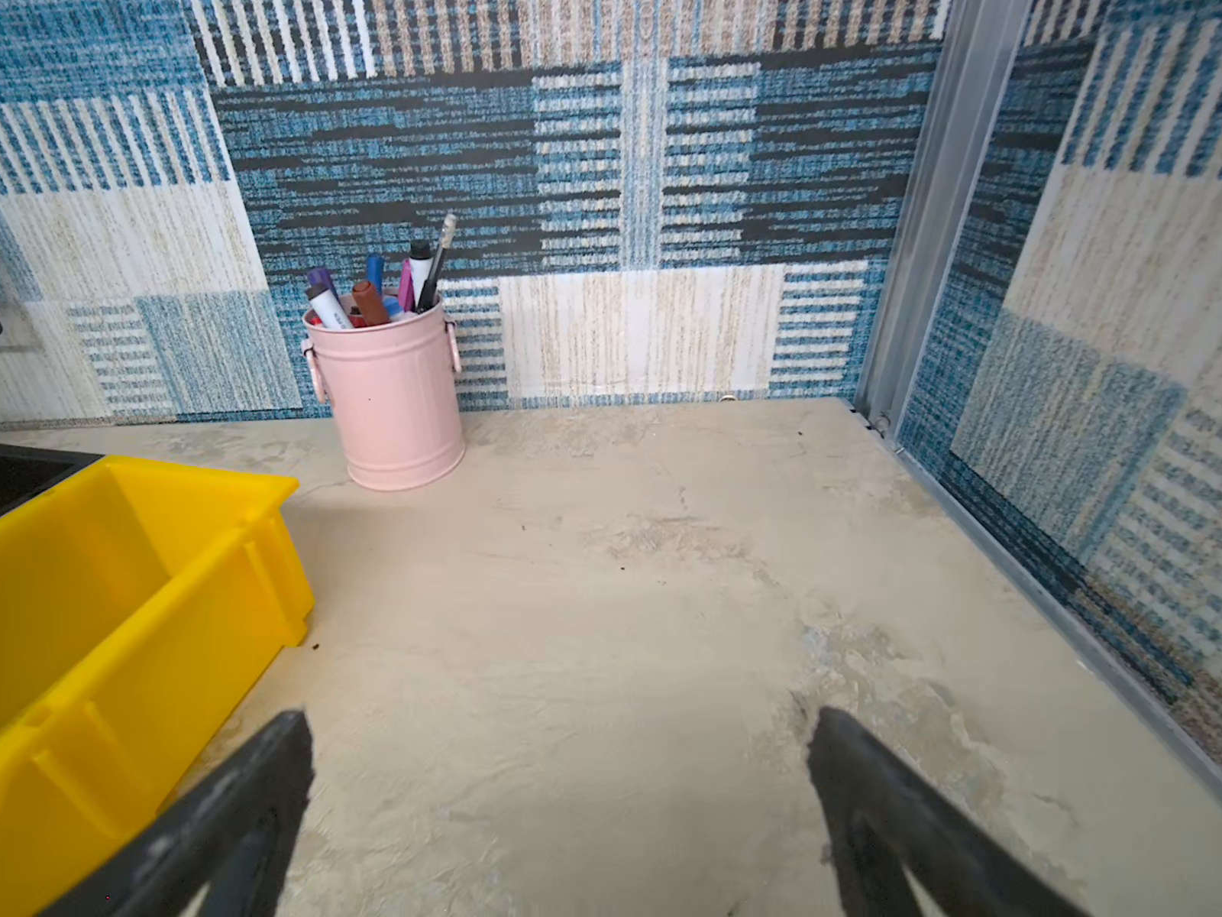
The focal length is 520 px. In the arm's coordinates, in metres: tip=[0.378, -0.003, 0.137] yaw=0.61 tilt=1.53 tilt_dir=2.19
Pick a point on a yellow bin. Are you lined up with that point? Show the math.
Yellow bin: at (47, 666)
Spot straight below the gripper: below the picture
Gap right in the picture ≈ -0.250 m
Gap up in the picture ≈ 0.114 m
Picture right, in the arm's axes = (cos(yaw), sin(yaw)) = (cos(0.61), sin(0.61)) = (0.820, 0.573)
Picture up, in the arm's axes = (-sin(yaw), cos(yaw)) = (-0.573, 0.820)
Move = gap right × picture right + gap up × picture up = -0.250 × (0.820, 0.573) + 0.114 × (-0.573, 0.820) = (-0.270, -0.050) m
Target = tip + move = (0.378, -0.003) + (-0.270, -0.050) = (0.108, -0.053) m
Length of the move = √((-0.270)² + (-0.050)²) = 0.275 m
Lined up (within 0.02 m)? 0.275 ≥ 0.02, so no
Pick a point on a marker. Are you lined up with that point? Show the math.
Marker: at (450, 221)
Spot straight below the gripper: below the picture
Gap right in the picture ≈ -0.065 m
Gap up in the picture ≈ 0.294 m
Picture right, in the arm's axes = (cos(yaw), sin(yaw)) = (cos(0.61), sin(0.61)) = (0.820, 0.573)
Picture up, in the arm's axes = (-sin(yaw), cos(yaw)) = (-0.573, 0.820)
Move = gap right × picture right + gap up × picture up = -0.065 × (0.820, 0.573) + 0.294 × (-0.573, 0.820) = (-0.222, 0.204) m
Target = tip + move = (0.378, -0.003) + (-0.222, 0.204) = (0.156, 0.201) m
Length of the move = √((-0.222)² + 0.204²) = 0.301 m
Lined up (within 0.02 m)? 0.301 ≥ 0.02, so no
